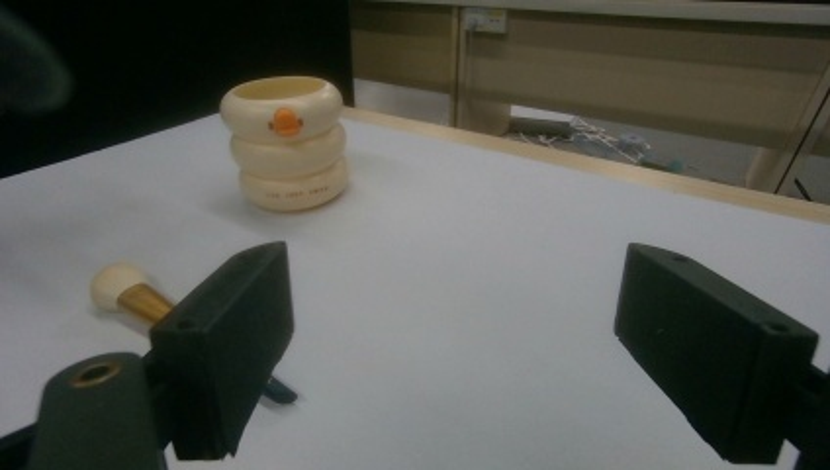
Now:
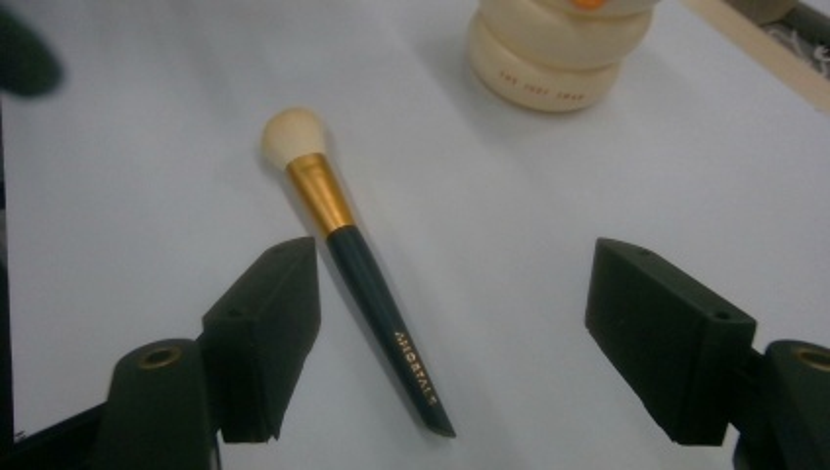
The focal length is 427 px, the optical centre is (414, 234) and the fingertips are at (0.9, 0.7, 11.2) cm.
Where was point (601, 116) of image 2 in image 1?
[353, 197]
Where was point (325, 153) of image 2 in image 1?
[148, 283]
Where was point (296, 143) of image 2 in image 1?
[120, 282]
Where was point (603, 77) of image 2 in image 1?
[338, 172]
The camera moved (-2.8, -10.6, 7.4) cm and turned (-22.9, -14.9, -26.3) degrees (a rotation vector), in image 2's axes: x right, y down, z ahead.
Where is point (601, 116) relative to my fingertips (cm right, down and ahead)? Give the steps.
In image 1: (353, 197)
Lens distortion: small
Without the rotation = (353, 197) rotated by (22.9, 14.9, 26.3) degrees = (531, 13)
Shift in y = 13 − 116 = -103 px
Pixels from centre = 13 − 234 = -221 px
Depth = (focal length × move down − pixels from centre × move ahead) ÷ shift = (427 × (-10.6) − (-221) × 7.4) ÷ (-103) = (-4526.2 − (-1635.4)) ÷ (-103) = -2890.8 ÷ (-103) = 28.1 cm
Right of the camera = (x − centre x) × depth ÷ focal length = (601 − 414) × 28.1 ÷ 427 = 12.3 cm
Down from the camera = (y − centre y) × depth ÷ focal length = (116 − 234) × 28.1 ÷ 427 = -7.8 cm
Offset = (right, down, depth) − fingertips = (12.3, -7.8, 28.1) − (0.9, 0.7, 11.2) = (11.4, -8.5, 16.9) cm
Is that point where the fingertips would close? no
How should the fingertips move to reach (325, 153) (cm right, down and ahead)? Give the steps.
In image 1: (148, 283)
Lens distortion: small
Without the rotation = (148, 283) rotated by (22.9, 14.9, 26.3) degrees = (310, 21)
Shift in y = 21 − 153 = -132 px
Pixels from centre = 21 − 234 = -213 px
Depth = (focal length × move down − pixels from centre × move ahead) ÷ shift = (427 × (-10.6) − (-213) × 7.4) ÷ (-132) = (-4526.2 − (-1576.2)) ÷ (-132) = -2950 ÷ (-132) = 22.3 cm
Right of the camera = (x − centre x) × depth ÷ focal length = (325 − 414) × 22.3 ÷ 427 = -4.6 cm
Down from the camera = (y − centre y) × depth ÷ focal length = (153 − 234) × 22.3 ÷ 427 = -4.2 cm
Offset = (right, down, depth) − fingertips = (-4.6, -4.2, 22.3) − (0.9, 0.7, 11.2) = (-5.5, -4.9, 11.1) cm
Is that point where the fingertips would close? no
